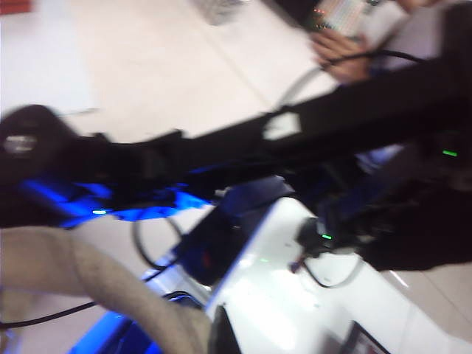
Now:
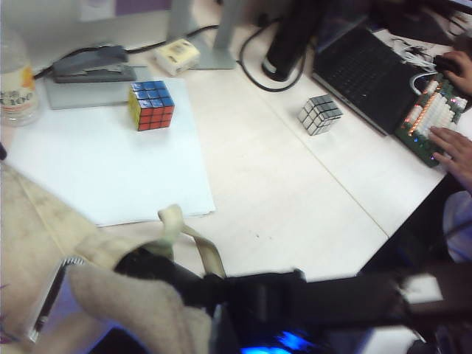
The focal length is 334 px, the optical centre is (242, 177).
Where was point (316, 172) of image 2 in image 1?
[218, 66]
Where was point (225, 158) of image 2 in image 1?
[108, 49]
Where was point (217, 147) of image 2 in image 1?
[97, 36]
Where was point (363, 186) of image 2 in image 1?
[269, 80]
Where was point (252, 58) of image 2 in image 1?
out of view
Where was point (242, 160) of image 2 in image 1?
[130, 51]
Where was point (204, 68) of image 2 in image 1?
out of view
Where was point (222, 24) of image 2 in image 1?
out of view
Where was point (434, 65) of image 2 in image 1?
out of view
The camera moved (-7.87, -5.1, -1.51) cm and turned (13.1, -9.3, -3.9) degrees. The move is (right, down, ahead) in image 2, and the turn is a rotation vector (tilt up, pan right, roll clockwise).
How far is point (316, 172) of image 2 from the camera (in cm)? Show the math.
Match in image 1: (218, 66)
Lens distortion: small
Without the rotation = (218, 66) rotated by (-13.1, 9.3, 3.9) degrees = (277, 147)
Shift in x = 277 - 316 = -39 px
Pixels from centre = 277 - 242 = 35 px
Depth = (focal length * move right - pixels from centre * move ahead) / shift = (334 * (-7.87) - 35 * (-1.51)) / (-39) = (-2628.58 - (-52.85)) / (-39) = -2575.73 / (-39) = 66.0 cm
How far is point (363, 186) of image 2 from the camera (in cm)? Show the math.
Match in image 1: (269, 80)
Lens distortion: small
Without the rotation = (269, 80) rotated by (-13.1, 9.3, 3.9) degrees = (327, 161)
Shift in x = 327 - 363 = -36 px
Pixels from centre = 327 - 242 = 85 px
Depth = (focal length * move right - pixels from centre * move ahead) / shift = (334 * (-7.87) - 85 * (-1.51)) / (-36) = (-2628.58 - (-128.35)) / (-36) = -2500.23 / (-36) = 69.5 cm
